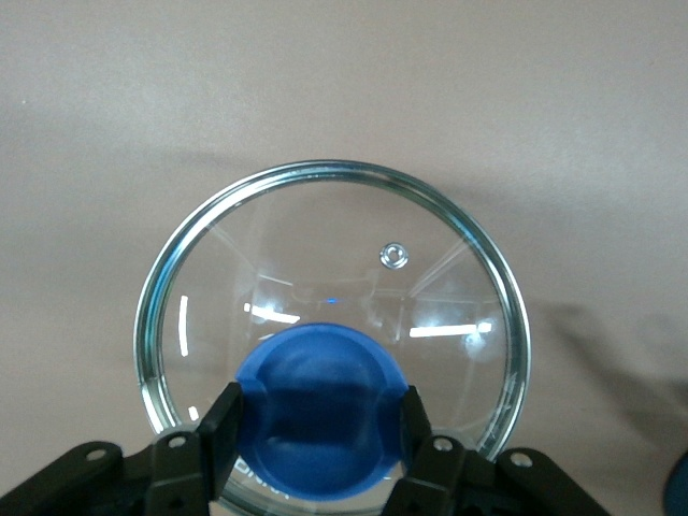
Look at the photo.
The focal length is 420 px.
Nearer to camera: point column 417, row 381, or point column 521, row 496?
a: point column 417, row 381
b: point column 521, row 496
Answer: b
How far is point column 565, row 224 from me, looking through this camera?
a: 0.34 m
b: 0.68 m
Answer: a
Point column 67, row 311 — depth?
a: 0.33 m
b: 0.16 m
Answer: a
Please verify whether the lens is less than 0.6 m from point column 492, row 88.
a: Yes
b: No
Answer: a
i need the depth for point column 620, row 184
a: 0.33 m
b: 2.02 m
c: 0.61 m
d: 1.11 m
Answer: a
